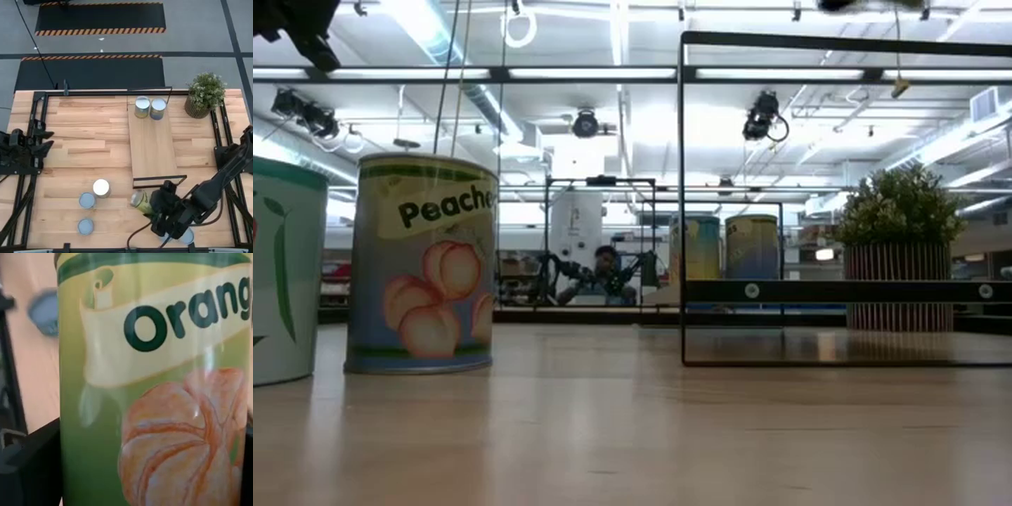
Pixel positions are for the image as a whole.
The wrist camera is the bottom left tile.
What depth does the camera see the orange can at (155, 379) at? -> Somewhere near 60 millimetres.
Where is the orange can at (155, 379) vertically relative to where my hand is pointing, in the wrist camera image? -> Estimate: 35 millimetres up.
